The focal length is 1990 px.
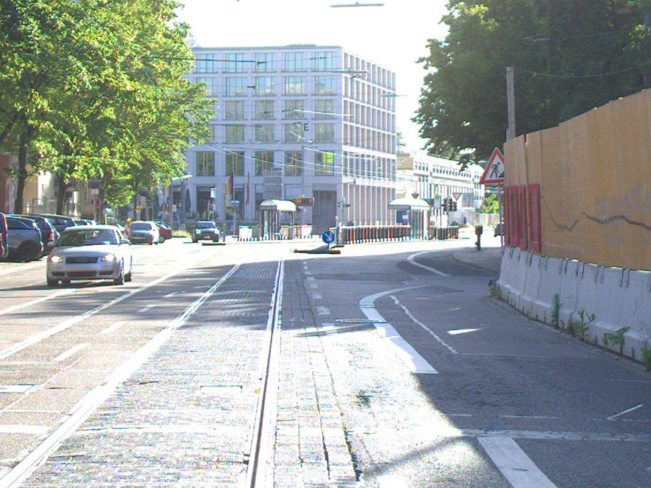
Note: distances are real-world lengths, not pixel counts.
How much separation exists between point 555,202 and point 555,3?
2281 cm

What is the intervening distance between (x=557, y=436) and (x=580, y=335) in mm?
13328

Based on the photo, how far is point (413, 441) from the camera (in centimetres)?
1344

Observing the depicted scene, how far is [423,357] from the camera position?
21.3m

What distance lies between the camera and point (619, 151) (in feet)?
82.4

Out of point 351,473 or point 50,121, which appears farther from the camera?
point 50,121

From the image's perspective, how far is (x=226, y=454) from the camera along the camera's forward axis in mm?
12548

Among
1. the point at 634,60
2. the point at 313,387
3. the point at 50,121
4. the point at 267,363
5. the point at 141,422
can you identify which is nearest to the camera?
the point at 141,422

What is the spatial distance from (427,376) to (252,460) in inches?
262

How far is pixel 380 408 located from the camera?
51.5 ft

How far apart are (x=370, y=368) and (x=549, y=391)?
2.64 m

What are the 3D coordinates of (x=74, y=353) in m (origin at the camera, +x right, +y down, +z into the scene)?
(-2.70, 1.18, 21.49)

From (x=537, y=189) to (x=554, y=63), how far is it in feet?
90.6

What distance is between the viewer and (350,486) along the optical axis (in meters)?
11.3

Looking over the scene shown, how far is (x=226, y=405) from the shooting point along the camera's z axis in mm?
15747

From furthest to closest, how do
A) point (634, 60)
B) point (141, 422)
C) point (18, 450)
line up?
point (634, 60) → point (141, 422) → point (18, 450)

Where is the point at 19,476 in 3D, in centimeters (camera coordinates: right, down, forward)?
(-178, 134, 1155)

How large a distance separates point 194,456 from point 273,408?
3301mm

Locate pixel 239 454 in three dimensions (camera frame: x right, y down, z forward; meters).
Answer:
(-0.54, 1.32, 12.57)

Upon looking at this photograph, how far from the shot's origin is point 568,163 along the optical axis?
3118cm

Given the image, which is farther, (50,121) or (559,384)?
(50,121)

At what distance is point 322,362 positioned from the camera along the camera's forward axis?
66.9ft

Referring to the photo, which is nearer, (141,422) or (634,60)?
(141,422)
